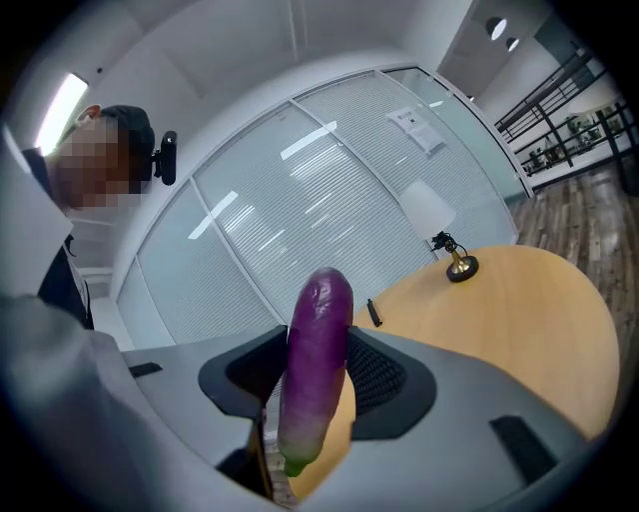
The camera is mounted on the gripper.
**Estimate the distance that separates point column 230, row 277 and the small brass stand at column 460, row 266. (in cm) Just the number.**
128.1

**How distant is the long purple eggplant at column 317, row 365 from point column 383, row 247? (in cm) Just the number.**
95.4

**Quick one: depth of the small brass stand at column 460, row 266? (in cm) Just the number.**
44.3

